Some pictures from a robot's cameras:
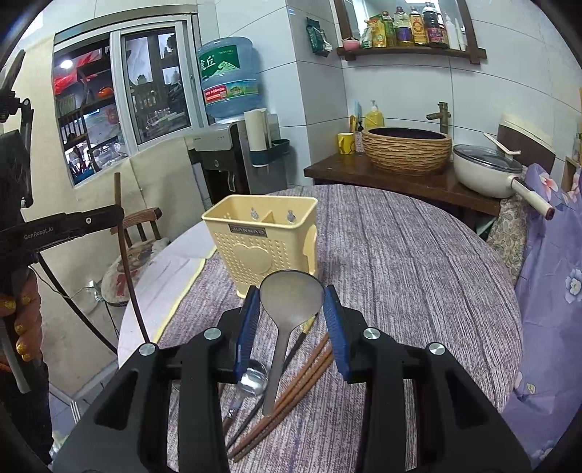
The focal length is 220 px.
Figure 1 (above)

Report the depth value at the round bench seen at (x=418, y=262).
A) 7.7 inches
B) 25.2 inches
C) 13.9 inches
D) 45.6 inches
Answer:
C
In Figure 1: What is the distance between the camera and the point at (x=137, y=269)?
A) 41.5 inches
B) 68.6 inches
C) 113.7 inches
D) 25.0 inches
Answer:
D
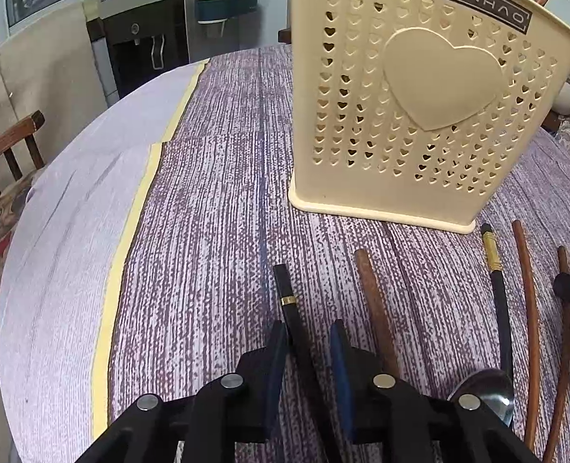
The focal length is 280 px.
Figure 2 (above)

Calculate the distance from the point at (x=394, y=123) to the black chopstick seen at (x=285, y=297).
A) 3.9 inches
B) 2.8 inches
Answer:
A
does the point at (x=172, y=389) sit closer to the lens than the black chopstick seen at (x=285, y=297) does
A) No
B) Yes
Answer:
B
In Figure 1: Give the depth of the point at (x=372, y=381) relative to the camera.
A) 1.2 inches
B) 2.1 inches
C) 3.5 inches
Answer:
B
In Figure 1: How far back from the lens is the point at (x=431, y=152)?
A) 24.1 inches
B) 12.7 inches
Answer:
A
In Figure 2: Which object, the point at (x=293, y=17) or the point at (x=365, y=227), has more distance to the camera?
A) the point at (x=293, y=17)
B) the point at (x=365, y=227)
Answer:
B
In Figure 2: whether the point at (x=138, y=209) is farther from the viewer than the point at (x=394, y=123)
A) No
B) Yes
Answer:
B
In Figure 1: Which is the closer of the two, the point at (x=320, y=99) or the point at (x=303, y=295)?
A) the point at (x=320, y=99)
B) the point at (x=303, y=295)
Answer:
B
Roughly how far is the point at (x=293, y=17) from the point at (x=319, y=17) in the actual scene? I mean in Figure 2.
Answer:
0.4 inches
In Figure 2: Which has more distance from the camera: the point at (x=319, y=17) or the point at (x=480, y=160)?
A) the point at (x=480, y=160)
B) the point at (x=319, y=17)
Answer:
A
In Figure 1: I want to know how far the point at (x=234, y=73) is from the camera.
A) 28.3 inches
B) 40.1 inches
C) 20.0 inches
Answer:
A
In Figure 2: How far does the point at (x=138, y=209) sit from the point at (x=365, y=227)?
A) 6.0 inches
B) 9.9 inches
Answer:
A
